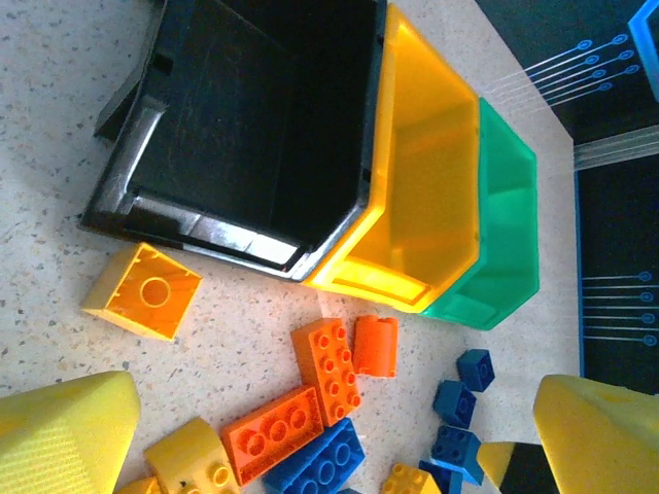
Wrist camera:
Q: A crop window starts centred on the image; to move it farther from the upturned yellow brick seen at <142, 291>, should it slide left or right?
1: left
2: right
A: 2: right
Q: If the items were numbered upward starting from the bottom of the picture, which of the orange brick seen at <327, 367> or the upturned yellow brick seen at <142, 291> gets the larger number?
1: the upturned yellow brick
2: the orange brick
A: 1: the upturned yellow brick
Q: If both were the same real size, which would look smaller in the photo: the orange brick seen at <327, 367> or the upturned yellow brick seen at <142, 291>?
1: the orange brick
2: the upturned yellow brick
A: 1: the orange brick
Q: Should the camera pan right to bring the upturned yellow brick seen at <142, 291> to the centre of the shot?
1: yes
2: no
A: 2: no
